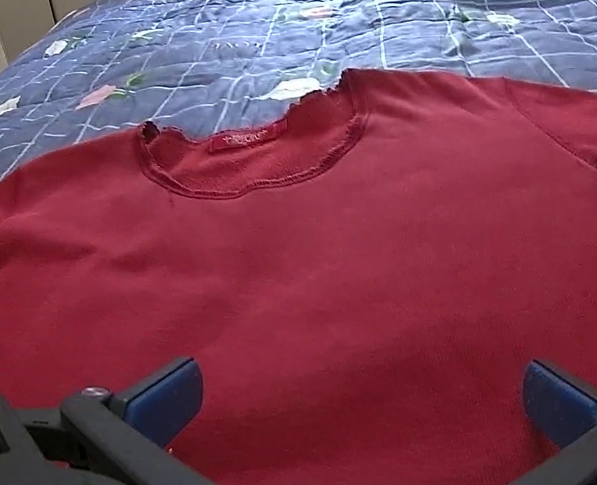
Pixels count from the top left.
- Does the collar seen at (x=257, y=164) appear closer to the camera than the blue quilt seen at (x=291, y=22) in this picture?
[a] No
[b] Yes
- b
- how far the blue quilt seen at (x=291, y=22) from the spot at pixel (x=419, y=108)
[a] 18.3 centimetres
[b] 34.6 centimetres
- b
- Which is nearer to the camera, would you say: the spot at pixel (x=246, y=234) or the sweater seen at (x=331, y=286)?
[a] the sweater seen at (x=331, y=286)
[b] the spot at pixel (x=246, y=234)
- a
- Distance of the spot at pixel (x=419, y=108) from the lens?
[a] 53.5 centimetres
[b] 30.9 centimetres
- b
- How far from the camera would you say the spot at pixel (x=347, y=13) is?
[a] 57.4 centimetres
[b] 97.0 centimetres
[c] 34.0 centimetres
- a
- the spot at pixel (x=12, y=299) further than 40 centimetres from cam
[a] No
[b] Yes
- a
